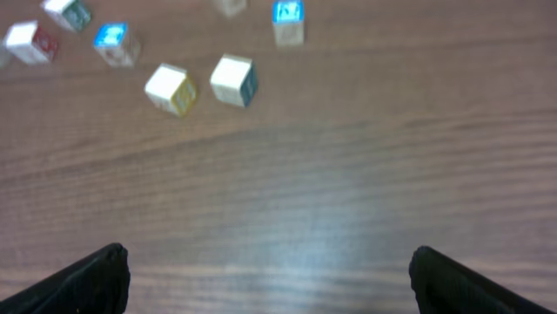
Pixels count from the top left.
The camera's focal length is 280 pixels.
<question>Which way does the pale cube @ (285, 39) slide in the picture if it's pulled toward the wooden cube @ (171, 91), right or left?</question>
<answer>Left.</answer>
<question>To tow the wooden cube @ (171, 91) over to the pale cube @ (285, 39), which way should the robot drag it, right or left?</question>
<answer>Right.</answer>
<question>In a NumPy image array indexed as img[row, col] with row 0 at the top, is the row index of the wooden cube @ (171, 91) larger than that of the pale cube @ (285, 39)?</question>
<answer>Yes.</answer>
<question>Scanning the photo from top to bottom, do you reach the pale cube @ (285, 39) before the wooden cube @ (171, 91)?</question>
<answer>Yes.</answer>
